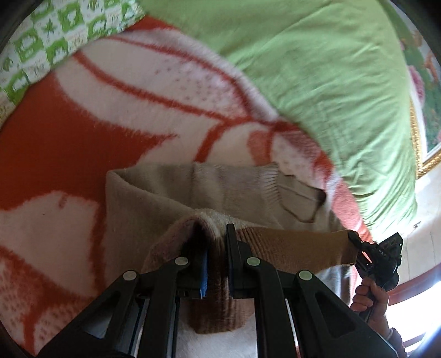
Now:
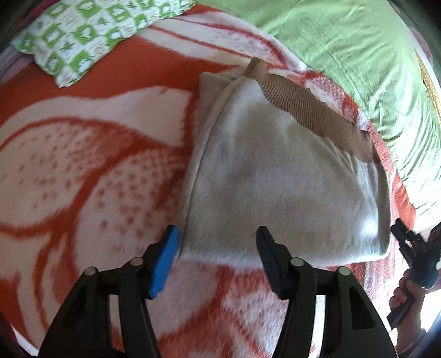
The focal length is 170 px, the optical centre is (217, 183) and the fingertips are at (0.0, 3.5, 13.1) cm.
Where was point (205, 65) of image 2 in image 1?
[122, 139]
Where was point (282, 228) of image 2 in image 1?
out of view
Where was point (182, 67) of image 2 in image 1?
[89, 145]
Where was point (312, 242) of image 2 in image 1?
out of view
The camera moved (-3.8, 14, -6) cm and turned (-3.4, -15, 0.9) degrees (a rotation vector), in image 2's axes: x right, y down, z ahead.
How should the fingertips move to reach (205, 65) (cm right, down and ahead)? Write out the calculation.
Match in image 1: (122, 139)
Lens distortion: too large to triangulate
Estimated depth ≈ 22.9 cm
Right of the camera ≈ -1.9 cm
Down from the camera ≈ -19.4 cm
Offset = (right, down, depth) - fingertips = (-1.9, -19.4, 22.9) - (0.0, 3.5, 13.1) = (-1.9, -22.9, 9.8) cm
Between the fingers? no
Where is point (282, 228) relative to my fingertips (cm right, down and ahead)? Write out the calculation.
Match in image 1: out of view, so can't triangulate
Estimated depth ≈ 14.9 cm
Right of the camera ≈ 6.2 cm
Down from the camera ≈ 4.2 cm
Offset = (right, down, depth) - fingertips = (6.2, 4.2, 14.9) - (0.0, 3.5, 13.1) = (6.2, 0.7, 1.8) cm
Between the fingers? no
